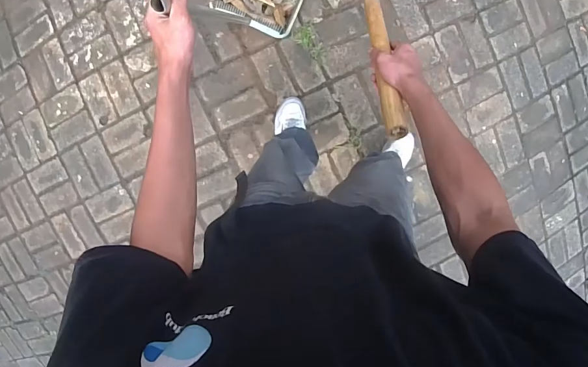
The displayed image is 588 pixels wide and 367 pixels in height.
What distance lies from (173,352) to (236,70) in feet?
4.004

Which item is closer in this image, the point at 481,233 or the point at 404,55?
the point at 481,233

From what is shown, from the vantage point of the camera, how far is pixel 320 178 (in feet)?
4.762

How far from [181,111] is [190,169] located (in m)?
0.070

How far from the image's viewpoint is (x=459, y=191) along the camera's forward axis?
43.7 centimetres

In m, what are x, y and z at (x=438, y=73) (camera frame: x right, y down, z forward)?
(0.529, -0.384, 1.344)

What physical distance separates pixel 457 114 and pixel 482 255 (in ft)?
3.856

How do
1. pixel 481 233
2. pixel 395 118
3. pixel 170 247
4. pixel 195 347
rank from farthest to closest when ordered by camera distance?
pixel 395 118
pixel 170 247
pixel 481 233
pixel 195 347

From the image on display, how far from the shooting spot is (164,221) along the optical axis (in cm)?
41.6

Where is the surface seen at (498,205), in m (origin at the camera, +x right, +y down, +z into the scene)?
(0.220, 0.031, 0.392)

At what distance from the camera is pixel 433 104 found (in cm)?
51.0

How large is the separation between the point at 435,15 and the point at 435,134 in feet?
3.385

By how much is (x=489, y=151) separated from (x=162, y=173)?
4.513ft

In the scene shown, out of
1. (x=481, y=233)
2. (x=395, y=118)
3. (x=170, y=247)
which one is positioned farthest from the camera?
(x=395, y=118)

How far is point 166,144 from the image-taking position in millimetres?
437

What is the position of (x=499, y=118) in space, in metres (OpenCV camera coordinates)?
(0.810, -0.228, 1.410)

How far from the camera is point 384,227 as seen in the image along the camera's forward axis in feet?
1.544

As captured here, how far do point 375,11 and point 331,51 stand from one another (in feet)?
2.134

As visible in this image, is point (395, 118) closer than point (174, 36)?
No

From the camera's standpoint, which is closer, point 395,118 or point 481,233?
point 481,233

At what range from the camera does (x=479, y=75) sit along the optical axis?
136.6 cm

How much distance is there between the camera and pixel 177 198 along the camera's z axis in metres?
0.428

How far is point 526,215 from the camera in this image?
1.562 metres
